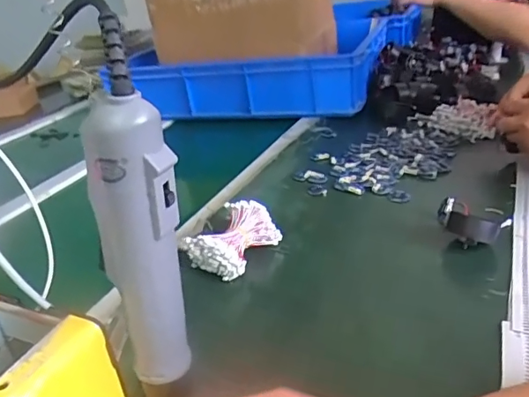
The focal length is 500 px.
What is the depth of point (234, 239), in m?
0.548
